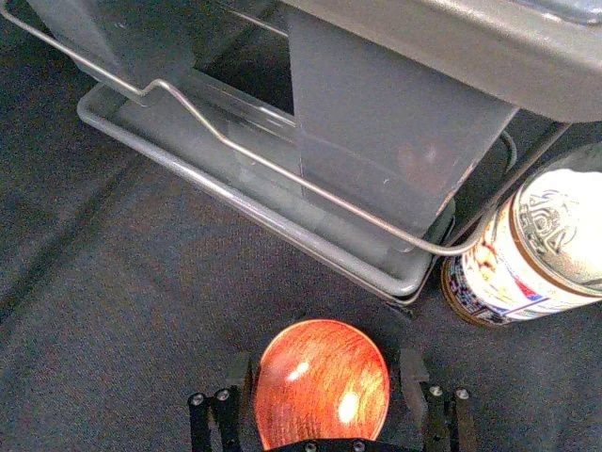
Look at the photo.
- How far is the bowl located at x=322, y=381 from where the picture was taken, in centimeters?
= 17.1
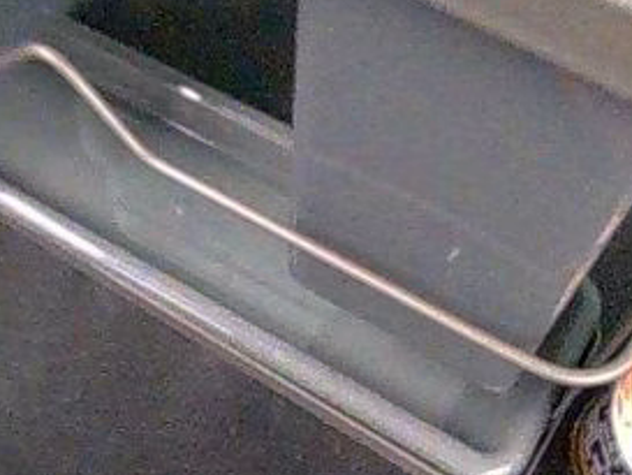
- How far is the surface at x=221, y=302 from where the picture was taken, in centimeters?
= 24.3
